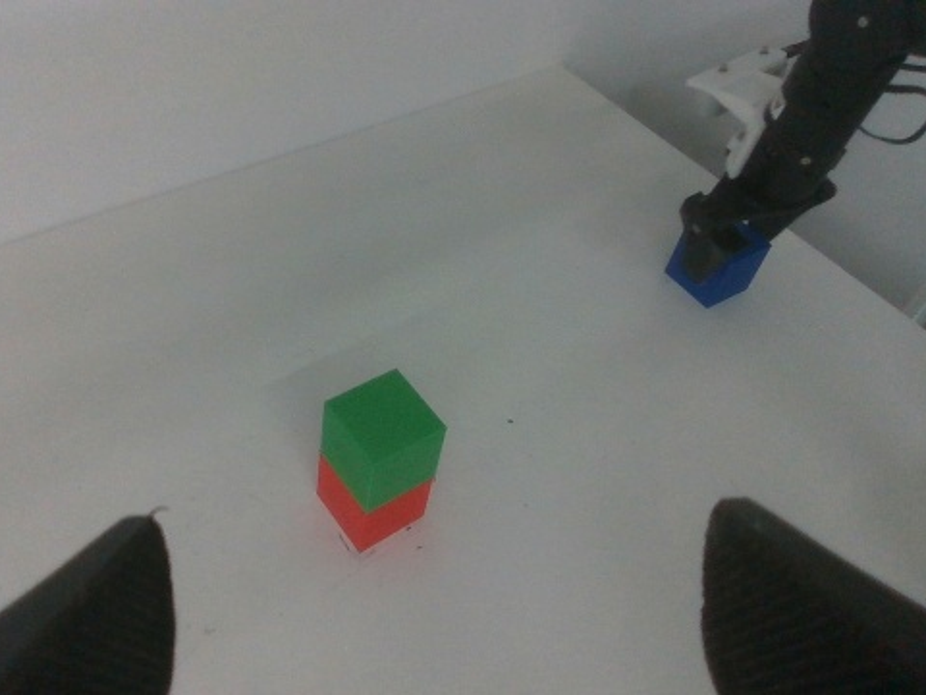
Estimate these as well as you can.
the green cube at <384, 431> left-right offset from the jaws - left: 0.017 m
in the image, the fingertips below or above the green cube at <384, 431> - below
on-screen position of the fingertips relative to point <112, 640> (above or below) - above
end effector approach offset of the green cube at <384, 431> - 0.323 m
